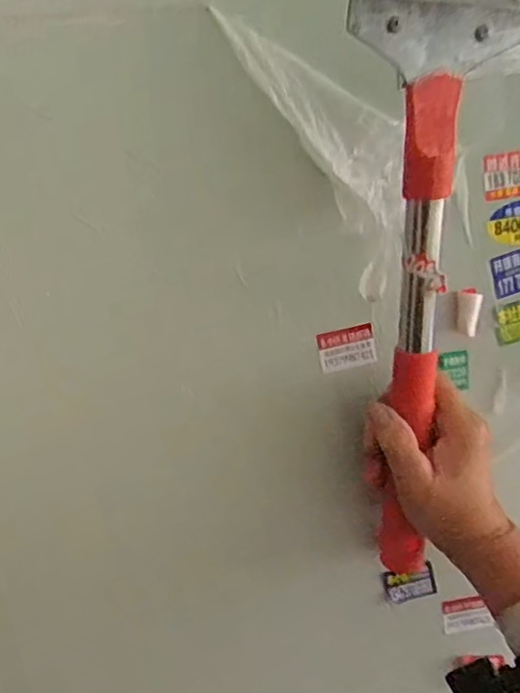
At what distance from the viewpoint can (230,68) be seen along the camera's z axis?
0.383m

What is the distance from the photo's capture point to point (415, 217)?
372mm

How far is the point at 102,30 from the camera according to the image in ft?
1.228

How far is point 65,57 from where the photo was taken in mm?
376

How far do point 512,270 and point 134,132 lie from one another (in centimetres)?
28.6

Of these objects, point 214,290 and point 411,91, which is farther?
point 214,290

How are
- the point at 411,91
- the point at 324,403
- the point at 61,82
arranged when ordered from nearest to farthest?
1. the point at 411,91
2. the point at 61,82
3. the point at 324,403

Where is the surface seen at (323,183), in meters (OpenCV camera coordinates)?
(0.039, -0.107, 0.409)

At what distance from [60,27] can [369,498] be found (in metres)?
0.391

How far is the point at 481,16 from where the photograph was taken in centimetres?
33.5

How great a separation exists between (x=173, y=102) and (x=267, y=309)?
150mm

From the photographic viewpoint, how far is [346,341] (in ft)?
1.461

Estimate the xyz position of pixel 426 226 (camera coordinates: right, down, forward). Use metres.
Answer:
(0.095, -0.069, 0.371)

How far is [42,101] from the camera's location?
38.2 centimetres

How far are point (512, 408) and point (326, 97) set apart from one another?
26.6cm

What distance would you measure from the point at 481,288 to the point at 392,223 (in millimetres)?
103

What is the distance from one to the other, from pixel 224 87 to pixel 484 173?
190mm

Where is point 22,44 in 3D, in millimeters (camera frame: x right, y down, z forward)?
(-151, -191, 370)

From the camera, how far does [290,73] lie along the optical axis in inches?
15.49

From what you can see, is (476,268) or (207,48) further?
(476,268)

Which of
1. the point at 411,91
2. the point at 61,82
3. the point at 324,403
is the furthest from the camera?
the point at 324,403

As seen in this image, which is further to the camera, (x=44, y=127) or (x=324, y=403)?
(x=324, y=403)

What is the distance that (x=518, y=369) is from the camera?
1.559ft
